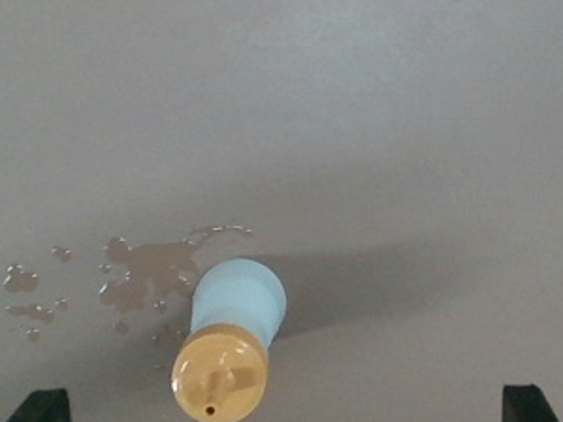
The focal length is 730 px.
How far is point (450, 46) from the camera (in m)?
0.566
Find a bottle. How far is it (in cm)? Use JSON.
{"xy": [217, 377], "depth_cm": 40.6}
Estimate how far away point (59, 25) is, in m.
0.550
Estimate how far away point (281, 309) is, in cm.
54.9
